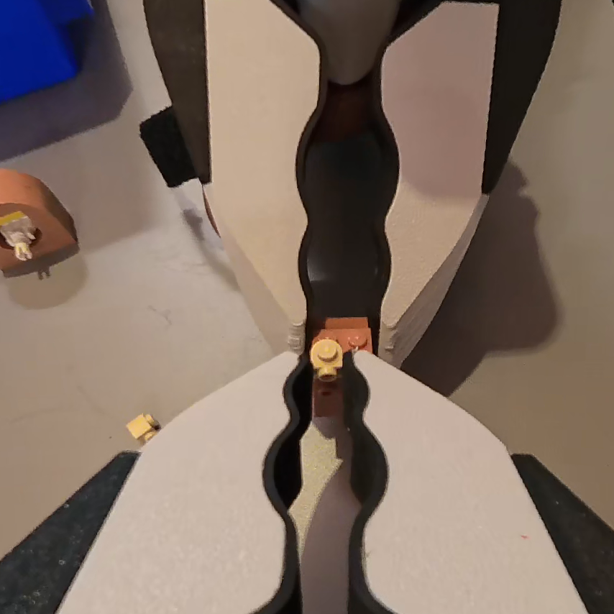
In camera coordinates, the spot at pixel (21, 435) has a depth of 20.8 centimeters.
The range from the camera to the pale insert at (16, 221) is 22.7 centimeters.
Measured from the camera, the spot at pixel (226, 608) is 6.4 centimeters away.
Depth comparison of the spot at pixel (52, 272) and the spot at pixel (433, 262): the farther is the spot at pixel (52, 272).
